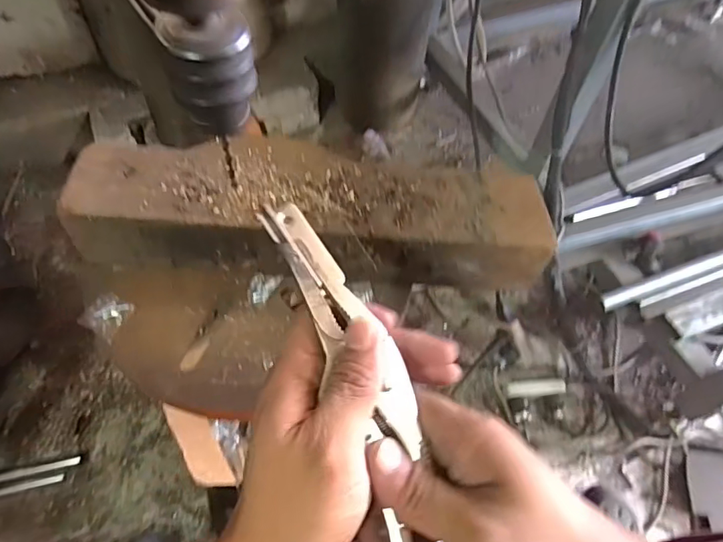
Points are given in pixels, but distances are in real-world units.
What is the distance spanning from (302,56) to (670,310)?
1.040 meters

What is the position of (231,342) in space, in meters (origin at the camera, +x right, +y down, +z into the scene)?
(-0.115, 0.063, 0.469)

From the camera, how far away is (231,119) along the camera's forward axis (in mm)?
353

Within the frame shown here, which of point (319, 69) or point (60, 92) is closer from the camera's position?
point (60, 92)

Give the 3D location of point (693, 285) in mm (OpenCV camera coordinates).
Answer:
(590, 26, 935)

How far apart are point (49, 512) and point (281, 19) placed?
3.830 feet

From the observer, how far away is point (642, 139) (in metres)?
1.495

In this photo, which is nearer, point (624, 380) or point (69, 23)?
point (624, 380)

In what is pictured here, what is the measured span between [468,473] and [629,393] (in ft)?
2.980

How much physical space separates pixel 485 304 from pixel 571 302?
18.0 centimetres

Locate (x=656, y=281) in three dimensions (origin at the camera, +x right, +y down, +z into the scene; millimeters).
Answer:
(555, 19, 990)

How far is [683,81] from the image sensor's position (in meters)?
1.631

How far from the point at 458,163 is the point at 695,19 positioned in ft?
3.649

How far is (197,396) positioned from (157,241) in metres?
0.137

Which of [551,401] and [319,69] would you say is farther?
[319,69]

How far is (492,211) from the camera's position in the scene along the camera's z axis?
18.36 inches

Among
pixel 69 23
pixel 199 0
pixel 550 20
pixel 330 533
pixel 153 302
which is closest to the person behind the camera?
pixel 330 533

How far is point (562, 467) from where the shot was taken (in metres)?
0.947

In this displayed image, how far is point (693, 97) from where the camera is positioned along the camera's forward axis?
160.4 cm

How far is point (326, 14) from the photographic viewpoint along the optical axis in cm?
132.6

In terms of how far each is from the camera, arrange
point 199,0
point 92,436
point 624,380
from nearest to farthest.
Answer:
point 199,0
point 92,436
point 624,380

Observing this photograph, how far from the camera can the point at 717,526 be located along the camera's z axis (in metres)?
0.896

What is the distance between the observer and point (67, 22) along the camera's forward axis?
44.86 inches
